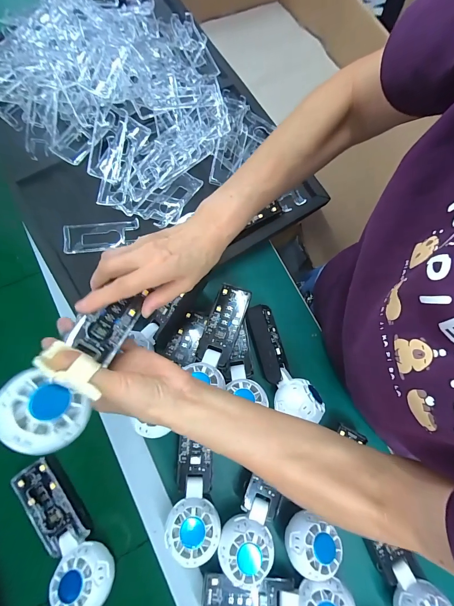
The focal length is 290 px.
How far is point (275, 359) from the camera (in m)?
0.367
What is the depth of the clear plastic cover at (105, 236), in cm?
42.2
